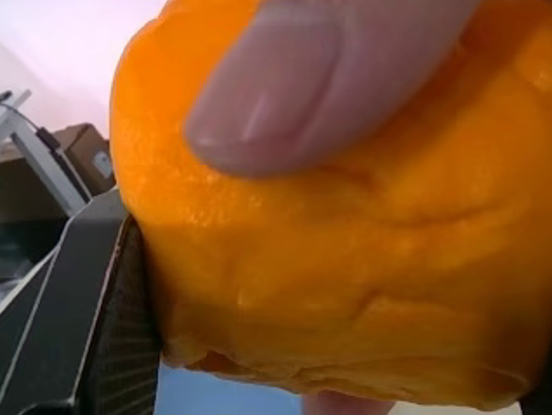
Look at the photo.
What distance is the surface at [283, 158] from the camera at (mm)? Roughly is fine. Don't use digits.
sixty-five millimetres
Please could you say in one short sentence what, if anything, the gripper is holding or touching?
The gripper's dark jaw on the left appears to be touching a smooth, wrinkled orange object.
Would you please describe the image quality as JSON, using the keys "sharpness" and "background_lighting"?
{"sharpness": "somewhat soft and blurry", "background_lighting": "bright"}
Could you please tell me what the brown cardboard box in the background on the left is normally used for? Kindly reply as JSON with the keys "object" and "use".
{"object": "cardboard box", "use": "storing or shipping items"}
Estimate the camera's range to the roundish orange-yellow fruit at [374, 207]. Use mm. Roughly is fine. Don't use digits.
seventy millimetres
